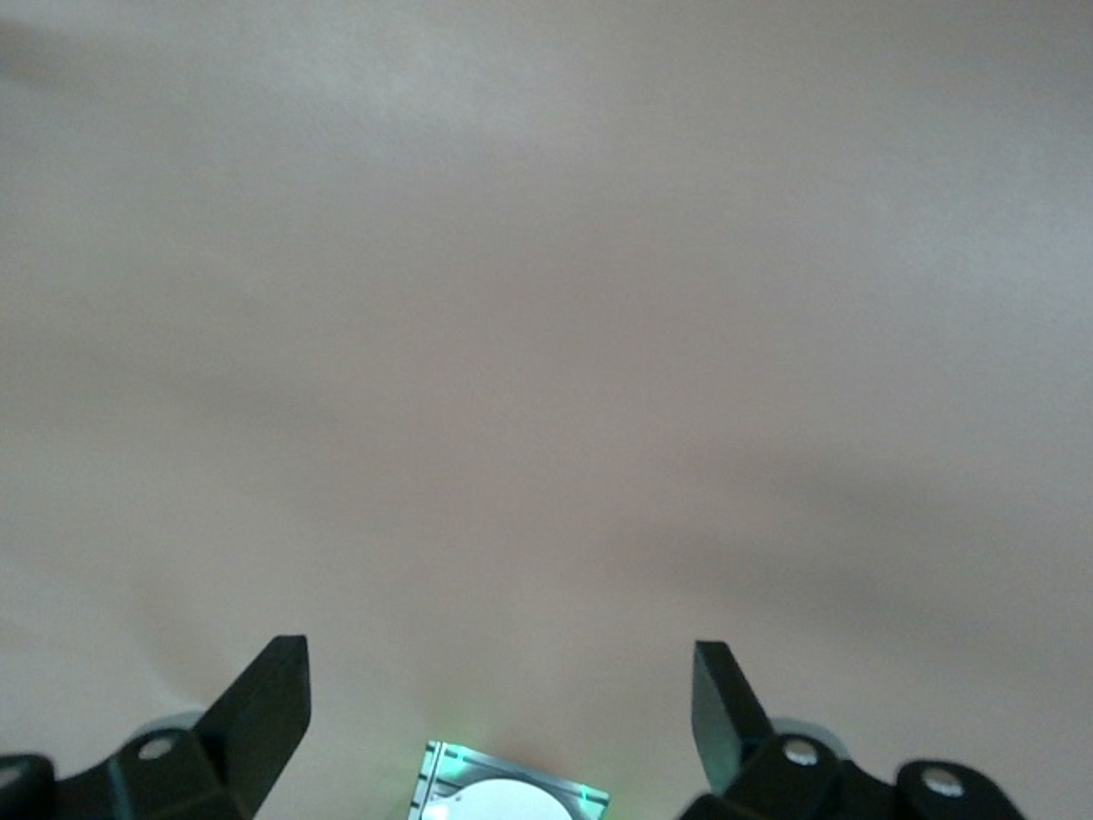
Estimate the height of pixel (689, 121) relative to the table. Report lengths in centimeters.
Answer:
0.0
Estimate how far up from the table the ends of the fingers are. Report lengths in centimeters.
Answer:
41.4
